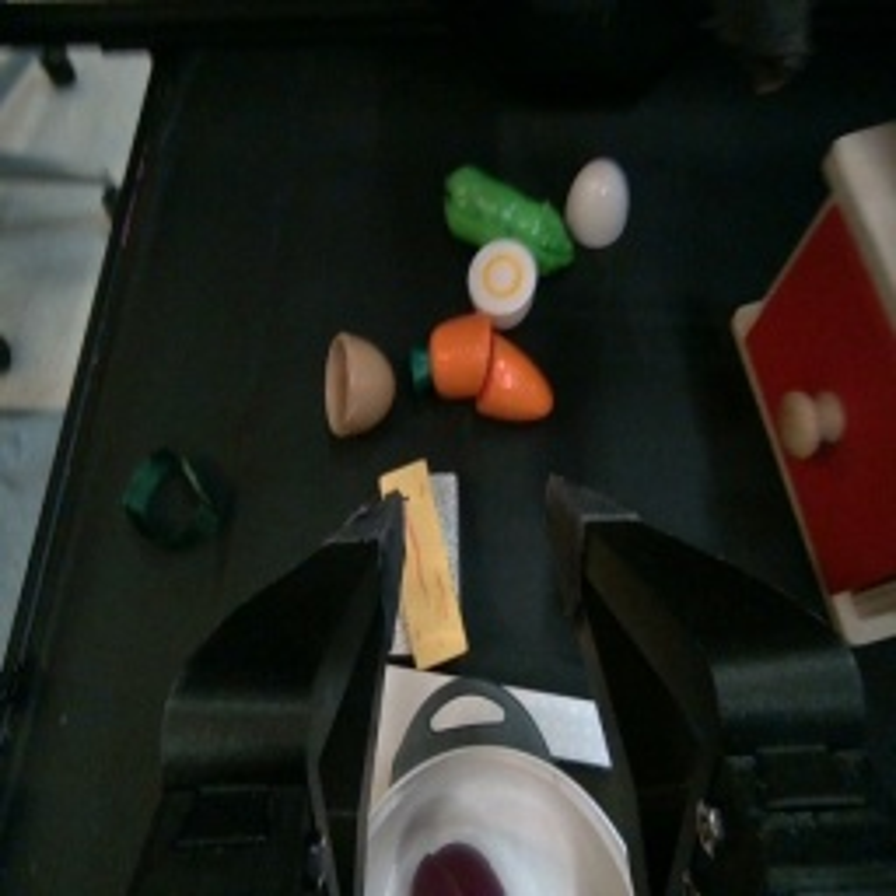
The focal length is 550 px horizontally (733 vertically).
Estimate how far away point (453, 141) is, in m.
0.374
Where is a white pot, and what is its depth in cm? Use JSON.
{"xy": [474, 824], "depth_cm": 21.3}
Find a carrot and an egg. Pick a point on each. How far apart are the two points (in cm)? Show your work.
Carrot: at (491, 362), depth ≈ 29.8 cm
Egg: at (600, 201), depth ≈ 32.1 cm
Gap in the image plane ≈ 9.9 cm
Depth gap = 32.1 − 29.8 = 2.3 cm
Total distance = √(gap in the image plane² + depth gap²) = √(9.9² + 2.3²) = 10.2 cm
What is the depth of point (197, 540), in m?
0.306
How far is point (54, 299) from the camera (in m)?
1.109
